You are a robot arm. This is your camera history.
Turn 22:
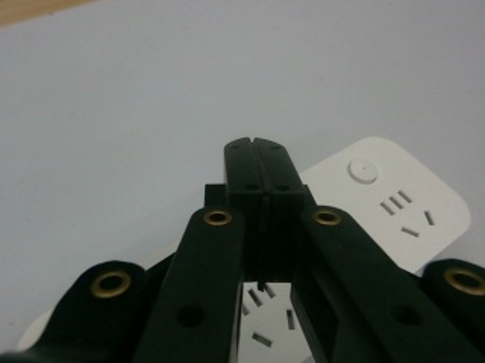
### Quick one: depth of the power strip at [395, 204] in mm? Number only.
165

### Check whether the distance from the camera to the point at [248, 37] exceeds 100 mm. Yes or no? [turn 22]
yes

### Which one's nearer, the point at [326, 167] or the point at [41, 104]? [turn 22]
point at [326, 167]

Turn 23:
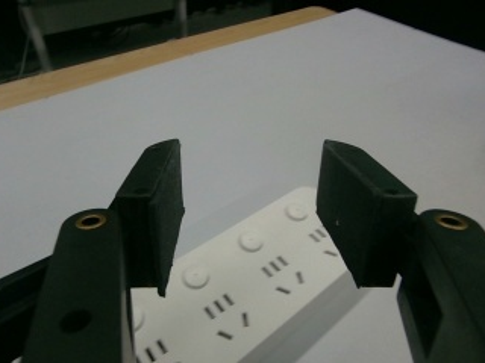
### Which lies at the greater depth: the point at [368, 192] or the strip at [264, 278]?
strip at [264, 278]

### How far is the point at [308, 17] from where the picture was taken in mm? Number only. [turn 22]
327

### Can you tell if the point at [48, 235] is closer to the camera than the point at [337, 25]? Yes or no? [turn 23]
yes

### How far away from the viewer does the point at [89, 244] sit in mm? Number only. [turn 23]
67

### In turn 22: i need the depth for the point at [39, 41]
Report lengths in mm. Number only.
284

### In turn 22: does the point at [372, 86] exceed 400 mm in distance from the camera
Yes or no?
no

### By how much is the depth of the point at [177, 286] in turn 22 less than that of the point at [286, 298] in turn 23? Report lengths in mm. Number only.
130

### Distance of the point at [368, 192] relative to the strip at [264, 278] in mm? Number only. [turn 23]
127

